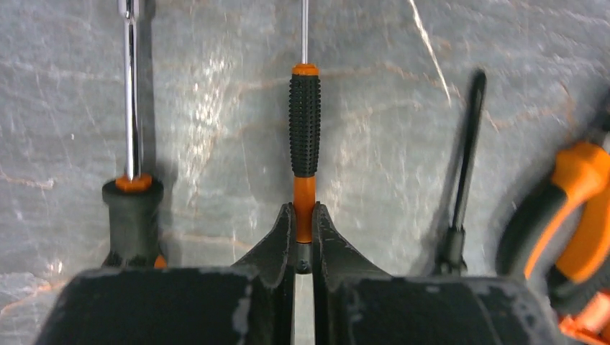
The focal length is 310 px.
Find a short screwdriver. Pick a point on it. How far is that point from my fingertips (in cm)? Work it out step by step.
Where the fingertips would meet: pixel (305, 212), depth ≈ 14.9 cm
Short screwdriver: pixel (303, 109), depth ≈ 12.3 cm
Ahead = object depth − fingertip depth = 12.3 − 14.9 = -2.6 cm
Right of the fingertips ≈ 0.0 cm
Down from the fingertips ≈ -4.4 cm
Distance = √(ahead² + right² + down²) = √((-2.6)² + 0.0² + (-4.4)²) = 5.1 cm
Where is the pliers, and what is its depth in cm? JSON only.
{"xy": [577, 186], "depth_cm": 15.3}
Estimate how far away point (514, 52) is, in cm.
14.2
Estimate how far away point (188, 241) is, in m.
0.169
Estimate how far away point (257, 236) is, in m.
0.171
